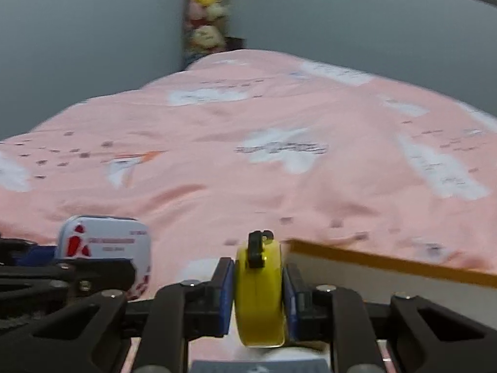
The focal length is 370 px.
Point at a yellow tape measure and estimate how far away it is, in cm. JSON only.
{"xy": [259, 293], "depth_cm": 11.6}
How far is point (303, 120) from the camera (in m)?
0.720
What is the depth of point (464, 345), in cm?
6.1
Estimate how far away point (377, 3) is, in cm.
179.3
